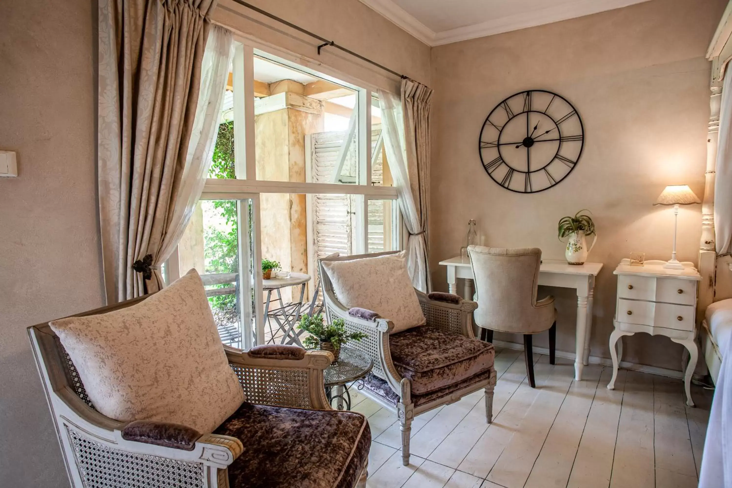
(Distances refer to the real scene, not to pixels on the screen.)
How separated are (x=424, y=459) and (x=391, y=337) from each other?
0.62 meters

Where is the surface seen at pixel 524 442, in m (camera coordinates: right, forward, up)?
(0.83, 2.24, -1.04)

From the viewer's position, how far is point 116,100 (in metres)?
1.68

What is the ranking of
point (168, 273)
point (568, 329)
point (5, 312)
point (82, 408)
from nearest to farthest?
point (82, 408)
point (5, 312)
point (168, 273)
point (568, 329)

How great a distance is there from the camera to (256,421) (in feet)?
4.79

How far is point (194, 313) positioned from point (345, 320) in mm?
918

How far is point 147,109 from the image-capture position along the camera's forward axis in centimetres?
171

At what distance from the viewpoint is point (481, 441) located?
88.8 inches

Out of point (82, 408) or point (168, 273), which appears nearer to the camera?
point (82, 408)

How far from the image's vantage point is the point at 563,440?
2.26 metres

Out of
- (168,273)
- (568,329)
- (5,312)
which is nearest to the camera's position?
(5,312)

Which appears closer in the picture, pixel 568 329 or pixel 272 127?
pixel 272 127

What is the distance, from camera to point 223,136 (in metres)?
2.30

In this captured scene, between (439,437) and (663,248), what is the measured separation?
212 cm

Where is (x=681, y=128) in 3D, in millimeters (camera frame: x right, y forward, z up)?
(2163, 2943, 790)

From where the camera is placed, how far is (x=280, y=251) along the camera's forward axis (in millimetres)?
3664

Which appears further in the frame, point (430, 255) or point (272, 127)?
point (430, 255)

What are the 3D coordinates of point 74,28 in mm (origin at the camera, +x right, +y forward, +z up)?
(-1100, 1620, 813)

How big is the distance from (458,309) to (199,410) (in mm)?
1576

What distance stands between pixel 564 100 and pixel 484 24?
92cm

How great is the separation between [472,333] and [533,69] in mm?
2260

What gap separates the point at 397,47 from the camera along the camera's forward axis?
342 cm

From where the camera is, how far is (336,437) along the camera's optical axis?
1387 mm
